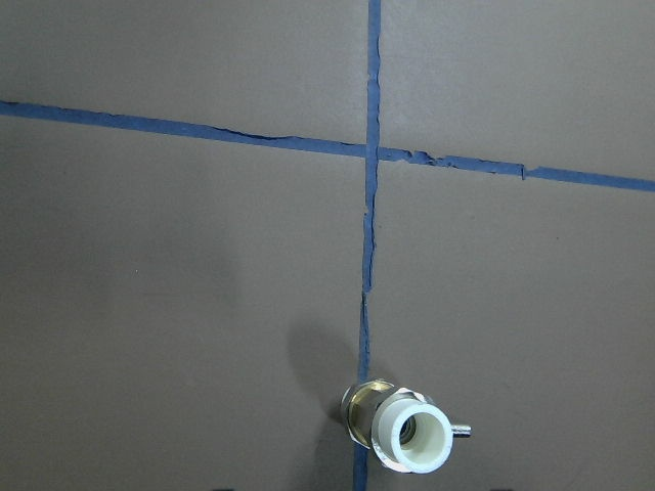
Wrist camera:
[INFO] measured depth of the spot at x=316, y=216: 33.9 cm
[INFO] measured depth of the spot at x=93, y=90: 32.2 cm
[INFO] measured depth of the spot at x=478, y=109: 37.9 cm
[INFO] measured depth of the spot at x=266, y=417: 31.0 cm
[INFO] measured depth of the spot at x=26, y=361: 28.8 cm
[INFO] measured depth of the spot at x=117, y=295: 30.4 cm
[INFO] camera range to the spot at x=434, y=114: 37.1 cm
[INFO] distance from the spot at x=266, y=417 to the spot at x=93, y=90: 24.8 cm
